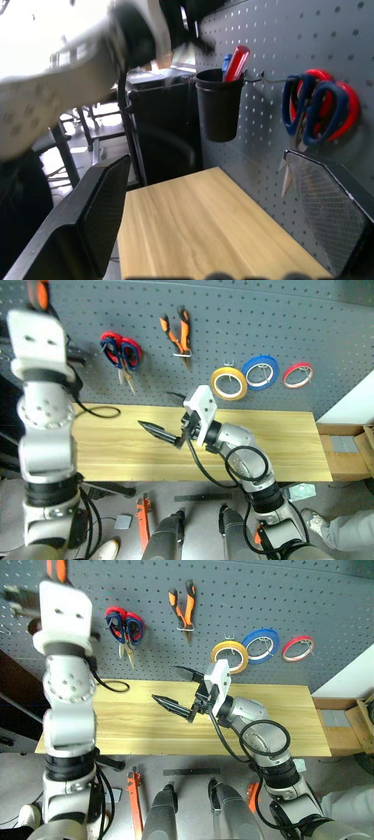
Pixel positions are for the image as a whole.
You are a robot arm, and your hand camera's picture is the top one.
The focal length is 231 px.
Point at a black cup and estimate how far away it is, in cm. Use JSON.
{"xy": [219, 104], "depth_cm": 37.5}
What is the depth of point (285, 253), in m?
0.36
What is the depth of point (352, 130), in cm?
25.0
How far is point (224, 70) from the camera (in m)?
0.38
